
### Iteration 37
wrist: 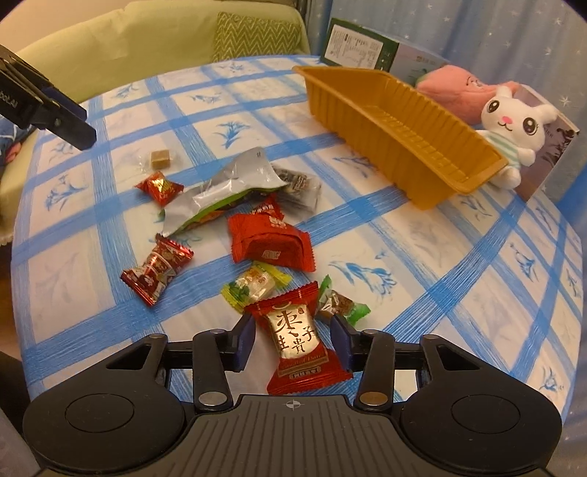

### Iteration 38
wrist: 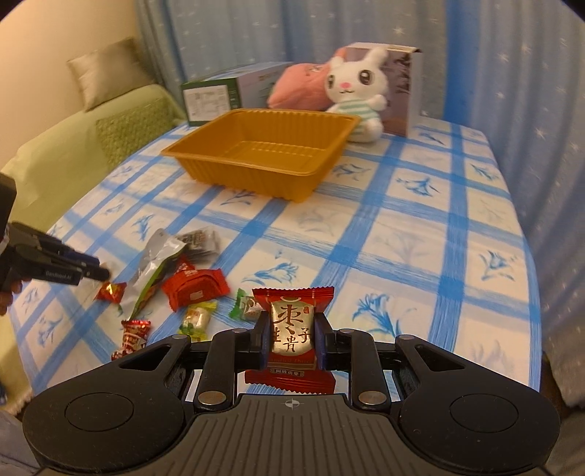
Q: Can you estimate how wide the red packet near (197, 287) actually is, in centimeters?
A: Approx. 3.3 cm.
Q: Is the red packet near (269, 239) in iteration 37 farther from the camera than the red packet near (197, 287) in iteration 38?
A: No.
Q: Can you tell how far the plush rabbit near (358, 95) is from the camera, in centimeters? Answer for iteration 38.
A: Approx. 41.0 cm.
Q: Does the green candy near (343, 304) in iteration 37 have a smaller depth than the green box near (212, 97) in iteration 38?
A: Yes.
